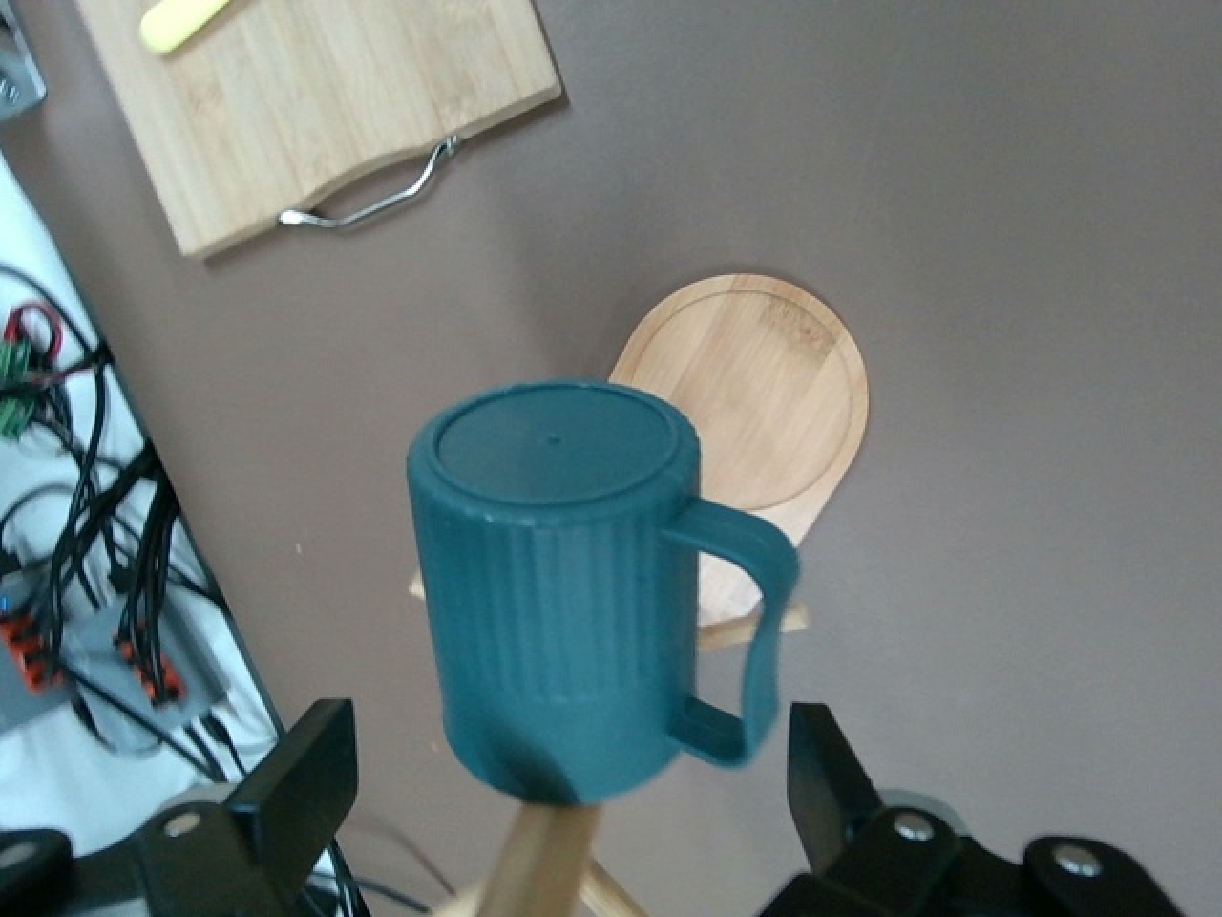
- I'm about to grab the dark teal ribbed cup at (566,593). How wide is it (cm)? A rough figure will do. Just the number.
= 10
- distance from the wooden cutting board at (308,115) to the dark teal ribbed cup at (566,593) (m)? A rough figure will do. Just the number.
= 0.36
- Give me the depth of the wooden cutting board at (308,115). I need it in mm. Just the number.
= 405
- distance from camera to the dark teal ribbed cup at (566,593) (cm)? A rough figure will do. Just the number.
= 17
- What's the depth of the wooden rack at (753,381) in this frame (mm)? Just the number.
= 404
